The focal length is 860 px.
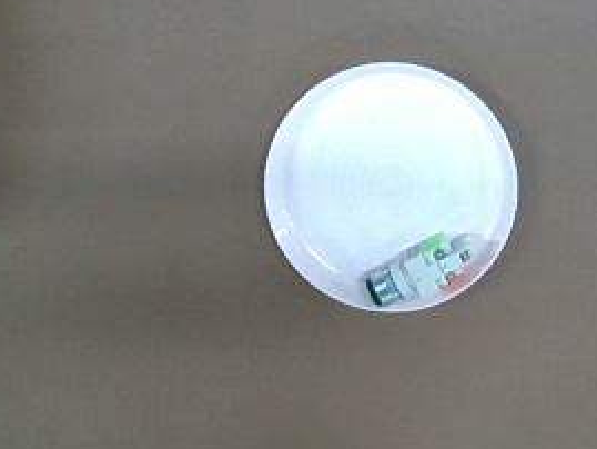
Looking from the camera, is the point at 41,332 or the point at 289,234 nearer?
the point at 289,234

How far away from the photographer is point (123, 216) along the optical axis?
2.217ft

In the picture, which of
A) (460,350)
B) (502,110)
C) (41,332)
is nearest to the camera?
(502,110)

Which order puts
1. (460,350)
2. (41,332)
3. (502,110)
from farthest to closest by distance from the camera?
(41,332)
(460,350)
(502,110)

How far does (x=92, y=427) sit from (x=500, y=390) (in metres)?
0.327

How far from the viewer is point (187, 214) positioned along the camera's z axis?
667 mm

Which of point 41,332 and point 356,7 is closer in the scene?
point 356,7

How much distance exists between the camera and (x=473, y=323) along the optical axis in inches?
25.60

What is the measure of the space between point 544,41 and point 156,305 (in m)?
0.356

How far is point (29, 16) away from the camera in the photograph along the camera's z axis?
65.1 cm

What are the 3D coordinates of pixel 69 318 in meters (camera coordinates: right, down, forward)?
(-0.176, 0.073, 0.702)

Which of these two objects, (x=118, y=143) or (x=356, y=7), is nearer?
(x=356, y=7)

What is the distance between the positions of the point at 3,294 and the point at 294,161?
25.6 cm

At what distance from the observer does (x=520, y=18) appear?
1.944ft

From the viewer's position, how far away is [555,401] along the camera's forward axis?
0.654 meters

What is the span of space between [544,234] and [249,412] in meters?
0.271

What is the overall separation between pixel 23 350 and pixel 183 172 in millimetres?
197

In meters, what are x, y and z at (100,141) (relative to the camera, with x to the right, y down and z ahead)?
(-0.146, -0.063, 0.665)

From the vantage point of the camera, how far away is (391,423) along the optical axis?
0.680 m

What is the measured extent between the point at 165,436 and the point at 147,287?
0.124 m

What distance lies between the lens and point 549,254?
0.629 metres

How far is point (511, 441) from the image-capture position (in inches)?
26.27

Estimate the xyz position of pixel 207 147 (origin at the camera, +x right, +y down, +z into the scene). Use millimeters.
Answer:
(-66, -58, 653)
